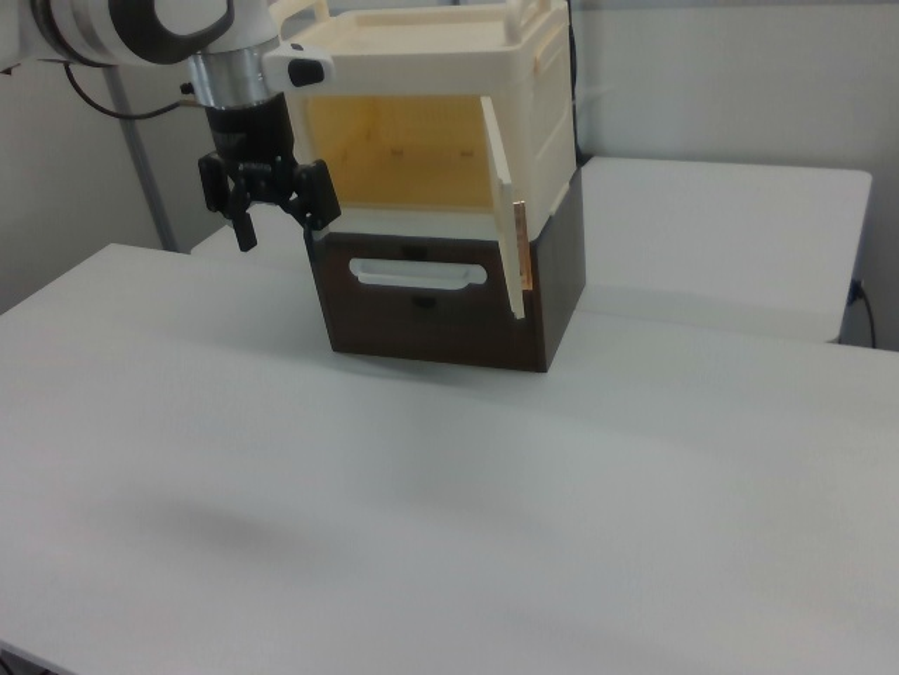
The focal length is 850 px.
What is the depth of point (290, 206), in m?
0.83
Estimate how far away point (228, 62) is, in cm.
74.7
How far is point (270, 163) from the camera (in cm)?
82.1
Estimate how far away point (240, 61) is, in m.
0.75
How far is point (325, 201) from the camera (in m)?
0.84
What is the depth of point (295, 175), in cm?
82.2
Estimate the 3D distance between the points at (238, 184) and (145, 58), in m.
0.19
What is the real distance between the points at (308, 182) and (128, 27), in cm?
21.3
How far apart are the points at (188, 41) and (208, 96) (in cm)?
9.0
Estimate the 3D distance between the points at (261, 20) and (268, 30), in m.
0.01
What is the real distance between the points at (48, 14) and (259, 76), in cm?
17.3
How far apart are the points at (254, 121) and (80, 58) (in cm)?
15.2
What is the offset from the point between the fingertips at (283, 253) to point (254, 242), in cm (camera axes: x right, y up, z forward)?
-3.5, 1.4, 2.3
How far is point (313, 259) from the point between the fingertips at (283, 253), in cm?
5.0
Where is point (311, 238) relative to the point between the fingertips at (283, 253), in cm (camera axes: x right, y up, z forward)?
3.6, 1.1, -4.3
